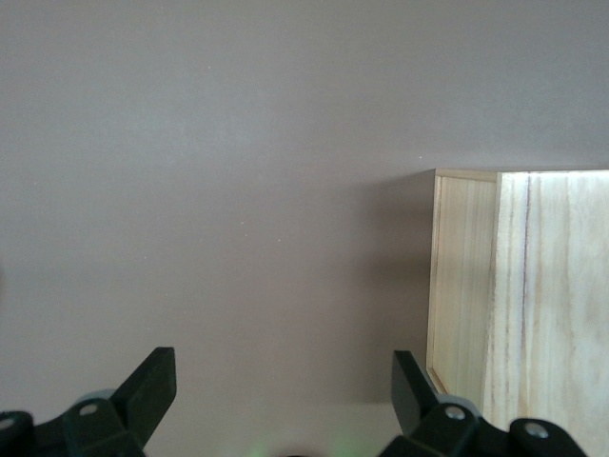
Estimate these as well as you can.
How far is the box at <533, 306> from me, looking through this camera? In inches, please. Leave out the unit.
15.6

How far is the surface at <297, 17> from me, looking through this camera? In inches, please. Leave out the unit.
21.3

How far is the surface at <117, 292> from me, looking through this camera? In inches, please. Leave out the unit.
24.6

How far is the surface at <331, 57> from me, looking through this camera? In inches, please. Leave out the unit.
21.7

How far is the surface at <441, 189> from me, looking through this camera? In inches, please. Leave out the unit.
21.9

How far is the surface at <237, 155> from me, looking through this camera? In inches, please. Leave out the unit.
22.8

